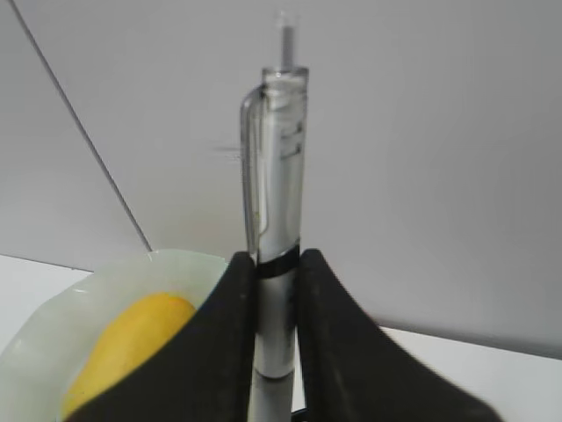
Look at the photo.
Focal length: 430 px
Next: point (356, 127) or point (335, 339), which is closer to the camera?
Point (335, 339)
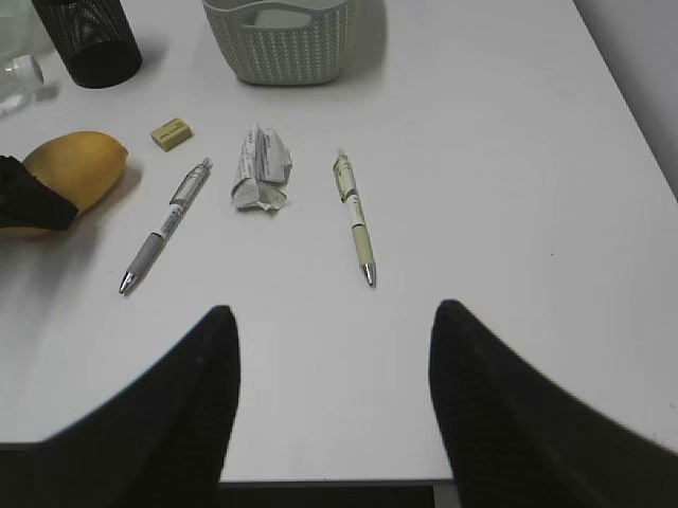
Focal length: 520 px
Next: point (76, 100) or point (539, 233), which is closer to the camera?
Point (539, 233)
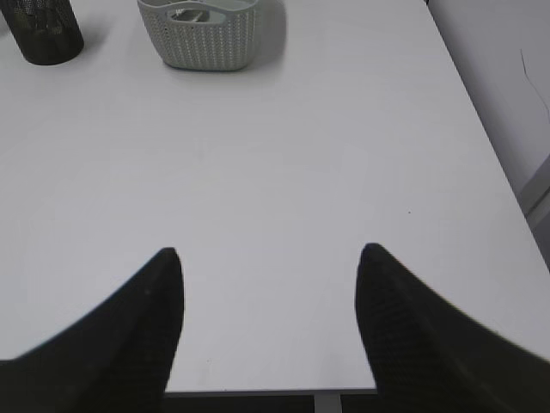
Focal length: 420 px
Next: point (454, 95) or point (302, 210), which is closer to the camera?
Point (302, 210)
